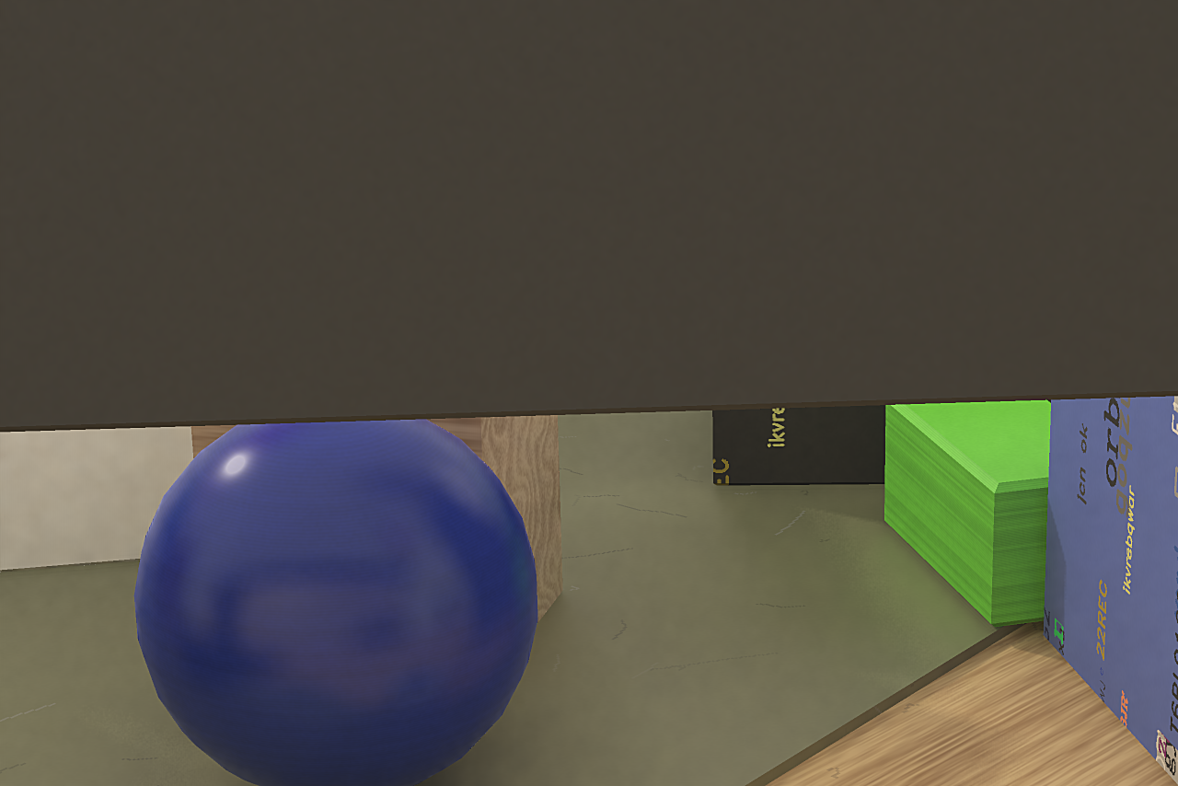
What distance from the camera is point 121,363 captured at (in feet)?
1.00

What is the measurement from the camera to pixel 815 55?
29.4cm

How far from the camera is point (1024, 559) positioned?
0.49 m

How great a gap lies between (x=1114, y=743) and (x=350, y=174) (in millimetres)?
212

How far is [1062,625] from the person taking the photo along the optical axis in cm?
48.1

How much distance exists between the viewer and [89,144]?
295 mm

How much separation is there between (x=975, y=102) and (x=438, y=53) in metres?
0.06

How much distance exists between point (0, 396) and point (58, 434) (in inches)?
8.79

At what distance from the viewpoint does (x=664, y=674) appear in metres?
0.48

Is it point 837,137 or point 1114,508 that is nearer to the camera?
point 837,137

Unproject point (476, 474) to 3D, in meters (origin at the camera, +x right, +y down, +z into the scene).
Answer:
(-0.018, 0.013, 0.417)

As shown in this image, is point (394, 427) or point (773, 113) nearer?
point (773, 113)

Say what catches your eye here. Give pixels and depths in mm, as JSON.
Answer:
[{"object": "ball", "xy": [336, 602], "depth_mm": 394}]

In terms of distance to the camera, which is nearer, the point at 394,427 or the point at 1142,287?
the point at 1142,287

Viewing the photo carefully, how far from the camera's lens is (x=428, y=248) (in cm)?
30.0

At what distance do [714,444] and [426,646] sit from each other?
7.00 inches

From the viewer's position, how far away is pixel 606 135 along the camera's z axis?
0.972 ft

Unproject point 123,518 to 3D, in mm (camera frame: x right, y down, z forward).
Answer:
(-96, 26, 532)
